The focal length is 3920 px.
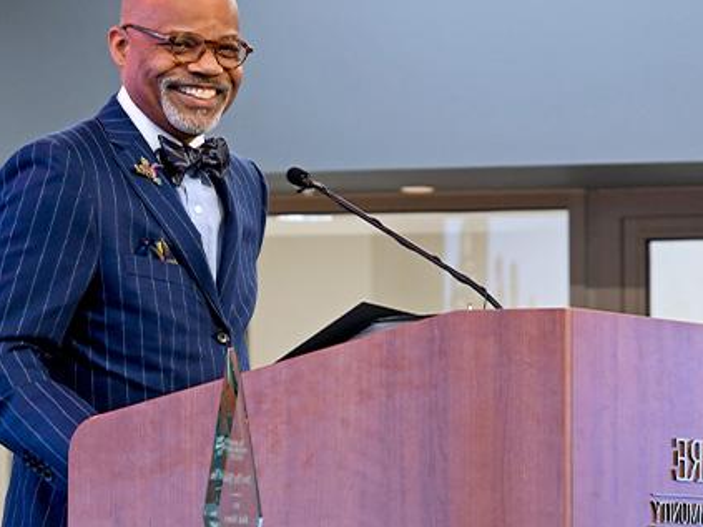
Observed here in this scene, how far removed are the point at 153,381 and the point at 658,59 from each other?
6.61 metres

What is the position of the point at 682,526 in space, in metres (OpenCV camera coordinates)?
(0.35, 0.28, 4.16)

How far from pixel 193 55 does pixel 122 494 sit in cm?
126

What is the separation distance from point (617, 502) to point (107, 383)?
3.89 feet

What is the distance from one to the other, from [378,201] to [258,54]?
1.80 metres

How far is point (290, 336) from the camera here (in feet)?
45.5

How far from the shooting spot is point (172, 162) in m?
5.36

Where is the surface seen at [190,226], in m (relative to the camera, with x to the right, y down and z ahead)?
(-0.22, -0.05, 5.23)

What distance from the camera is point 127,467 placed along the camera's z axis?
4309 mm

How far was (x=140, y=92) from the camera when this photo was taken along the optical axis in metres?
5.48

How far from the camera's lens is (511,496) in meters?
3.93

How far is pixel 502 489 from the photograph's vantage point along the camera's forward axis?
12.9ft

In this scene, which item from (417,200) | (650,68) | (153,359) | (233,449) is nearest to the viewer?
(233,449)

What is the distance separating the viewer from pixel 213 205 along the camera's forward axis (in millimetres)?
5455

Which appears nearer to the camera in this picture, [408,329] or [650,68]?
[408,329]

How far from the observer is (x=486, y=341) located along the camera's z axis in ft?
13.0

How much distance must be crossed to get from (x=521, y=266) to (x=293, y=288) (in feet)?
2.68

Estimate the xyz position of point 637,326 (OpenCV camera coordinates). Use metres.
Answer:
(0.30, 0.07, 4.10)

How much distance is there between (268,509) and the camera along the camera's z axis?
4.16 metres

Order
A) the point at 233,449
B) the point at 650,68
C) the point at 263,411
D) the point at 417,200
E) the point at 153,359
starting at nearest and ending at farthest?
the point at 233,449 → the point at 263,411 → the point at 153,359 → the point at 650,68 → the point at 417,200

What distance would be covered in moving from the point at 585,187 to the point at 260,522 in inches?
380

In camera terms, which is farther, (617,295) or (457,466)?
(617,295)

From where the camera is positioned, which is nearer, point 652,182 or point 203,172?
point 203,172
